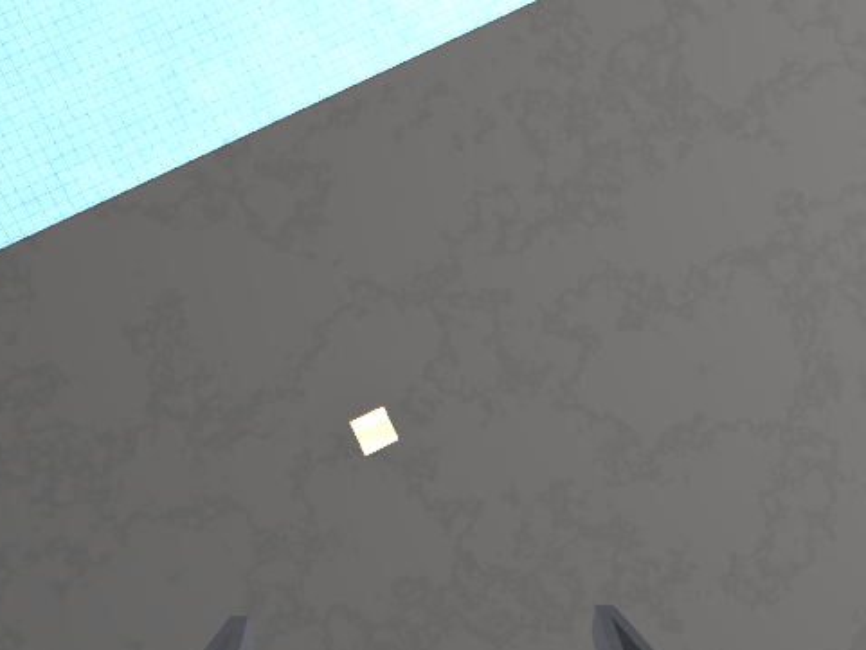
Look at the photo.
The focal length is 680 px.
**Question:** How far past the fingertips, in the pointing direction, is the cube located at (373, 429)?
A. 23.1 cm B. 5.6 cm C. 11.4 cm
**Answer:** A. 23.1 cm

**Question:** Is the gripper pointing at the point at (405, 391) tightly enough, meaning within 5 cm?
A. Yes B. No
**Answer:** B. No

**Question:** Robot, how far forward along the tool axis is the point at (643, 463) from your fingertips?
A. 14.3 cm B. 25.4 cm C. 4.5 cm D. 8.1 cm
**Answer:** B. 25.4 cm

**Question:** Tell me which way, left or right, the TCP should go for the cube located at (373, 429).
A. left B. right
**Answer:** A. left

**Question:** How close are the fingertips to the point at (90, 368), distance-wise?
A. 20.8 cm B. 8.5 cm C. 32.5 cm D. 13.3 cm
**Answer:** C. 32.5 cm

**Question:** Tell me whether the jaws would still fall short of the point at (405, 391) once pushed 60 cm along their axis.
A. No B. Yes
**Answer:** A. No

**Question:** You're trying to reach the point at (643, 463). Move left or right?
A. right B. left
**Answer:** A. right

